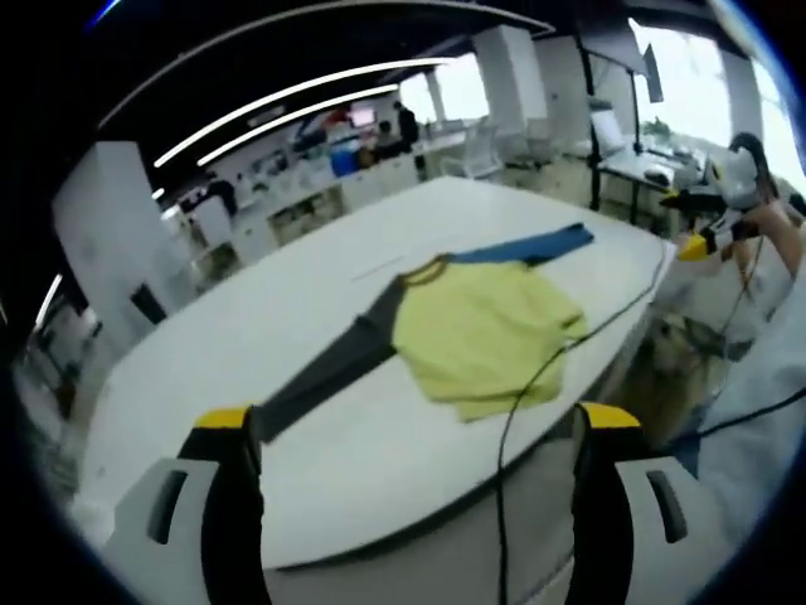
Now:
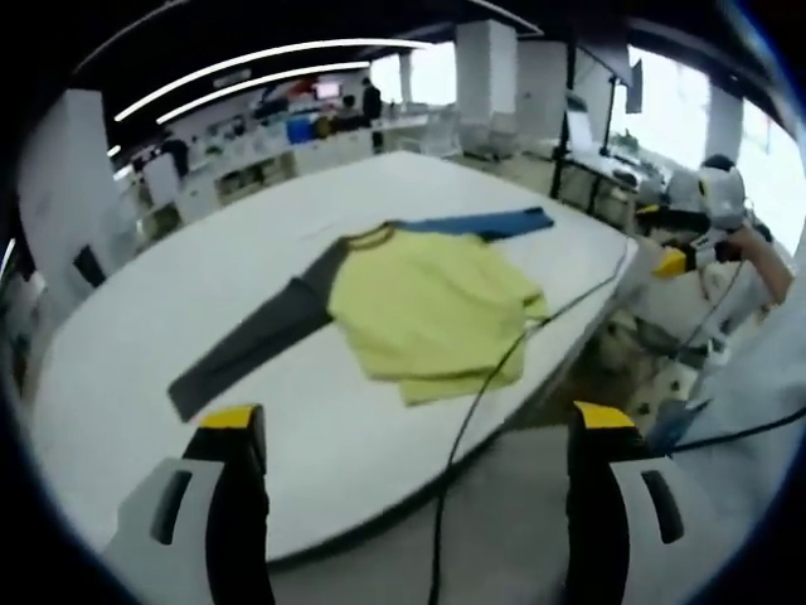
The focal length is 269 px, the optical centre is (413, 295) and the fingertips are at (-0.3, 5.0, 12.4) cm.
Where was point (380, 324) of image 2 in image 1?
[438, 355]
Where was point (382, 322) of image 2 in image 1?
[439, 352]
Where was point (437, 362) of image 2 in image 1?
[488, 384]
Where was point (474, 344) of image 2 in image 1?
[518, 366]
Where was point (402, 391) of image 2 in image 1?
[458, 411]
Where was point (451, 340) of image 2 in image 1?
[499, 364]
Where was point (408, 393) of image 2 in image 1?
[463, 413]
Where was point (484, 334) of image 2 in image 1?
[527, 357]
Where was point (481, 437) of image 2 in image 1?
[523, 447]
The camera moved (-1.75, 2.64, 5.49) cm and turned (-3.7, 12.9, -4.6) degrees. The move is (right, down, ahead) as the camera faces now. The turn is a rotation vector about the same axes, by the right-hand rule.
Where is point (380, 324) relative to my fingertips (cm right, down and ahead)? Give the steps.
In image 1: (438, 355)
Lens distortion: small
Corrected for the turn = (438, 355) rotated by (3.7, -12.9, 4.6) degrees = (373, 337)
Disparity in y = 337 - 324 = 13 px
Pixels from centre = 337 - 295 = 42 px
Depth = (focal length × move down - pixels from centre × move ahead) / disparity = (269 × 2.64 - 42 × 5.49) / 13 = (710.16 - 230.58) / 13 = 479.58 / 13 = 36.9 cm
Right of the camera = (x - centre x) × depth / focal length = (380 - 413) × 36.9 / 269 = -4.5 cm
Down from the camera = (y - centre y) × depth / focal length = (324 - 295) × 36.9 / 269 = 4.0 cm
From the fingertips = (right, down, depth) - fingertips = (-4.5, 4.0, 36.9) - (-0.3, 5.0, 12.4) = (-4.2, -1.0, 24.5) cm
Between the fingers? no
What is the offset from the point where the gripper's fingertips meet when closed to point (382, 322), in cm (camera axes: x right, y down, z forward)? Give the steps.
In image 1: (439, 352)
Lens distortion: too large to triangulate
Estimated depth ≈ 37.8 cm
Right of the camera ≈ -4.5 cm
Down from the camera ≈ 3.7 cm
From the fingertips = (right, down, depth) - fingertips = (-4.5, 3.7, 37.8) - (-0.3, 5.0, 12.4) = (-4.2, -1.3, 25.4) cm
Between the fingers? no
